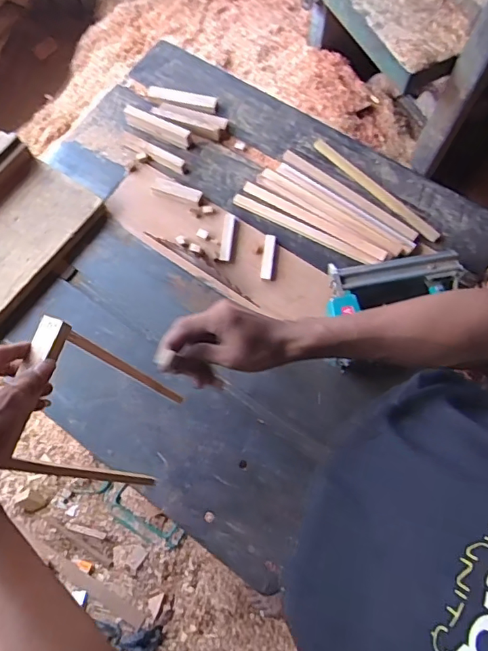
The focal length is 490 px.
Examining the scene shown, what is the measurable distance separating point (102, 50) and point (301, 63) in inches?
33.35

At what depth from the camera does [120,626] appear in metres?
1.27

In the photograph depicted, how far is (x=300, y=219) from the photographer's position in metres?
0.85

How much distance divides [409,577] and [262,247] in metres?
0.60

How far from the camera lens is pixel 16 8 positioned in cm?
201.6

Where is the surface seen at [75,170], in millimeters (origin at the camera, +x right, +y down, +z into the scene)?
(-318, -291, 916)

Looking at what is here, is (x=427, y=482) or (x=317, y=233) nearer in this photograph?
(x=427, y=482)

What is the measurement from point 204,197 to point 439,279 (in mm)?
426

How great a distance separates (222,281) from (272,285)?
8.4cm

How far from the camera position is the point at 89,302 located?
82.7 centimetres

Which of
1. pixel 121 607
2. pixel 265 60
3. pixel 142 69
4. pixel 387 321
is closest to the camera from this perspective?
pixel 387 321

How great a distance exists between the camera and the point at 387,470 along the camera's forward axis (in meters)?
0.42

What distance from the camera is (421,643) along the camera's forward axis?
277mm

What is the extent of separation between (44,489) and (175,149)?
989mm

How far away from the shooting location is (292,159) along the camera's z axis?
35.04 inches

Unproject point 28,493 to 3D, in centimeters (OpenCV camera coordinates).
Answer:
(-59.4, 46.4, 134.0)

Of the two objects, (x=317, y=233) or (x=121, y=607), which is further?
(x=121, y=607)

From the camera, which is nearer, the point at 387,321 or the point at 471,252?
the point at 387,321

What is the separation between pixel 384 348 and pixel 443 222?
456mm

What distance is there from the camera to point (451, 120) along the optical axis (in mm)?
1232

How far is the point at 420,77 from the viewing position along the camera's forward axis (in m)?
1.13

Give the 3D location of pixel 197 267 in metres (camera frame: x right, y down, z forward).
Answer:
(-0.080, -0.099, 0.829)

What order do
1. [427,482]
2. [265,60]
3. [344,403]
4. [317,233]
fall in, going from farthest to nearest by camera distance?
[265,60]
[317,233]
[344,403]
[427,482]
